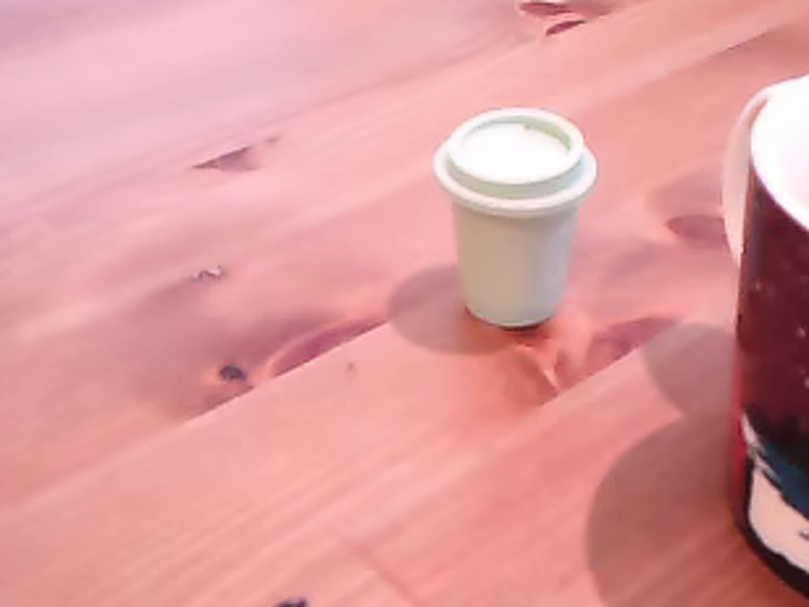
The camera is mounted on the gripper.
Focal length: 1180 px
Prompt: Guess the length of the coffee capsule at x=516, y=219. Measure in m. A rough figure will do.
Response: Best guess, 0.05 m.

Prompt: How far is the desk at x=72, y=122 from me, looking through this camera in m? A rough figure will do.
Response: About 0.35 m.

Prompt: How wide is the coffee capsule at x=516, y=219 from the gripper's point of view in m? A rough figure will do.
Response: Looks like 0.03 m.

